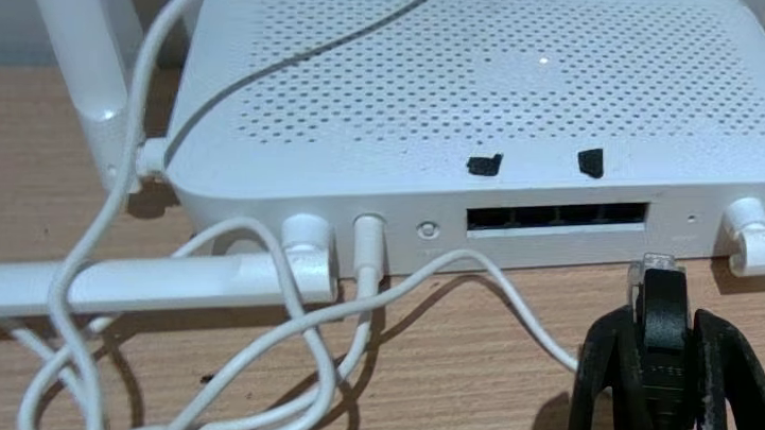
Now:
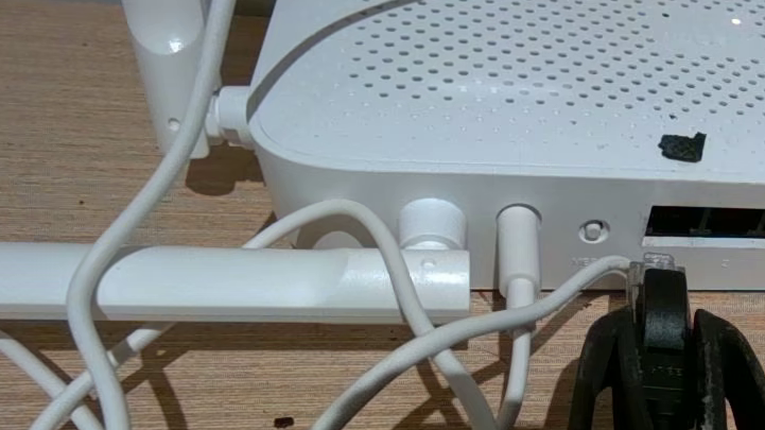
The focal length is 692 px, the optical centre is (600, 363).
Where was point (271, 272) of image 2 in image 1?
[188, 274]
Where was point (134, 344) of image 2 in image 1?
[94, 328]
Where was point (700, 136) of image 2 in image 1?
[498, 156]
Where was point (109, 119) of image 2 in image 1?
[63, 163]
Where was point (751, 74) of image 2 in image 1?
[547, 104]
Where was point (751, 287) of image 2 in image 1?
[560, 263]
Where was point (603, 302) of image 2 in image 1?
[447, 281]
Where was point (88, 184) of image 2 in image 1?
[51, 215]
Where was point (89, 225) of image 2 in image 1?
[54, 247]
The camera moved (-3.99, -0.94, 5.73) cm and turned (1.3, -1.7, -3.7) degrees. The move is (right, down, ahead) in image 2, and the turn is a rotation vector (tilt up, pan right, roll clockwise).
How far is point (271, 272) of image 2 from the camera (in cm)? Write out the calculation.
Same point in image 1: (188, 274)
Lens distortion: small
Corrected for the turn = (188, 274) rotated by (-1.3, 1.7, 3.7) degrees = (222, 266)
Disparity in x = 222 − 271 = -49 px
Pixels from centre = 222 − 600 = -378 px
Depth = (focal length × move right − pixels from centre × move ahead) ÷ disparity = (692 × (-3.99) − (-378) × 5.73) ÷ (-49) = (-2761.08 − (-2165.94)) ÷ (-49) = -595.14 ÷ (-49) = 12.1 cm
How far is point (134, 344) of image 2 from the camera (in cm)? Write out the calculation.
Same point in image 1: (94, 328)
Lens distortion: small
Corrected for the turn = (94, 328) rotated by (-1.3, 1.7, 3.7) degrees = (128, 313)
Disparity in y = 313 − 344 = -31 px
Pixels from centre = 313 − 363 = -50 px
Depth = (focal length × move down − pixels from centre × move ahead) ÷ disparity = (692 × (-0.94) − (-50) × 5.73) ÷ (-31) = (-650.48 − (-286.5)) ÷ (-31) = -363.98 ÷ (-31) = 11.7 cm
